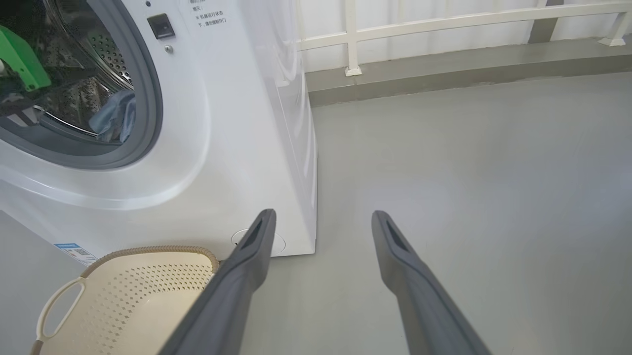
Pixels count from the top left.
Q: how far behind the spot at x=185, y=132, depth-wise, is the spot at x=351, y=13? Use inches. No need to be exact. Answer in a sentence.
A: The range offset of the spot at x=351, y=13 beyond the spot at x=185, y=132 is 21 in.
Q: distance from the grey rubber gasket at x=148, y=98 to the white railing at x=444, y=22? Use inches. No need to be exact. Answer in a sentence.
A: The white railing at x=444, y=22 lies at a distance from the grey rubber gasket at x=148, y=98 of about 41 in.
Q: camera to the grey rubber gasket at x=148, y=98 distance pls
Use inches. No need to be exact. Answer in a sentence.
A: The grey rubber gasket at x=148, y=98 is at a depth of 12 in.
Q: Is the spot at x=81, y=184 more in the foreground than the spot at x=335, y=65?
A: yes
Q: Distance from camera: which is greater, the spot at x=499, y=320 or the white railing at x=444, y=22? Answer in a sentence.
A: Looking at the spot at x=499, y=320 and the white railing at x=444, y=22, the one further back is the white railing at x=444, y=22.
